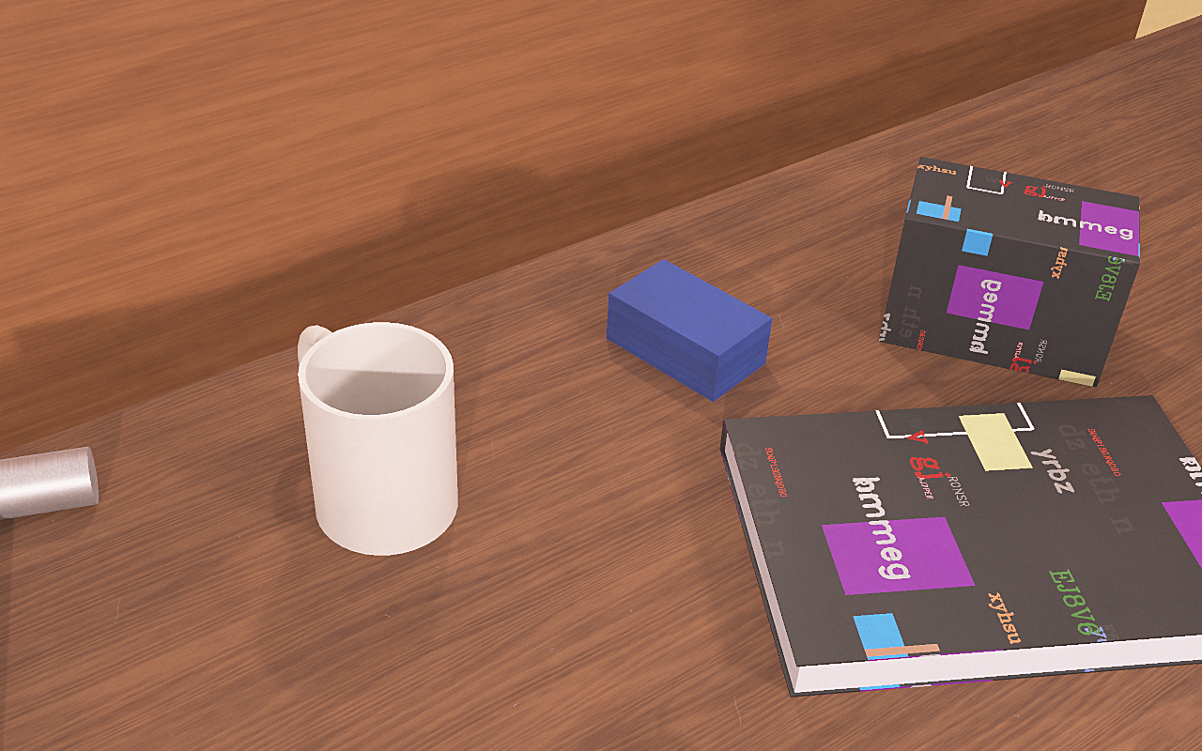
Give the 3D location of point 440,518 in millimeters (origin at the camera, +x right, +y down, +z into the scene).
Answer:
(-73, 65, 631)

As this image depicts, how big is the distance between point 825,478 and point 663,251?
0.223 metres

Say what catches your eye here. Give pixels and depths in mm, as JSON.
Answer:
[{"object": "box", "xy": [1012, 270], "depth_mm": 710}, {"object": "block", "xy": [688, 329], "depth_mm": 714}]

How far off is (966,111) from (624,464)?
44.1 centimetres

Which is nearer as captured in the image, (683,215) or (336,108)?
(683,215)

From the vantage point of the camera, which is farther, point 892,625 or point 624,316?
point 624,316

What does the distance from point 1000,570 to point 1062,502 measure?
0.058 metres

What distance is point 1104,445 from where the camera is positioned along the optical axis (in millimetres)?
672

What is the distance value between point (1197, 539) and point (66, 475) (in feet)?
1.671

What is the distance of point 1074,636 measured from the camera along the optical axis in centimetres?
57.9

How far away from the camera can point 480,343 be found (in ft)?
2.451

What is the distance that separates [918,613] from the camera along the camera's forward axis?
0.585 meters

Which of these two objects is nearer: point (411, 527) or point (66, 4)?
point (411, 527)

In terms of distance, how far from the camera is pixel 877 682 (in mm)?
578

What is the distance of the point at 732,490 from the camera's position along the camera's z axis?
2.185ft

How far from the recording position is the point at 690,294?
737mm

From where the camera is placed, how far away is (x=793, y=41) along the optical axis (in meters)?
1.222

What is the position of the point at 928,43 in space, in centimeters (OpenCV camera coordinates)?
(31.5, -31.9, 133.7)
